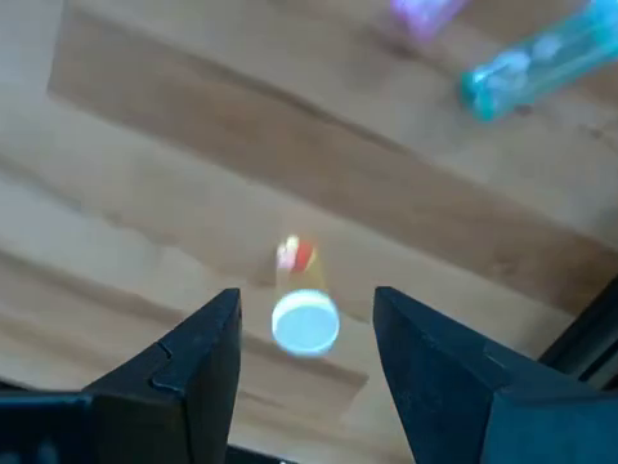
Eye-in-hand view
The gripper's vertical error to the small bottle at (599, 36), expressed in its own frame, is 71 mm up.
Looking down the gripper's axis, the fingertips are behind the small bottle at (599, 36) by 87 mm.
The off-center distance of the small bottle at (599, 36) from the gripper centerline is 119 mm to the right.
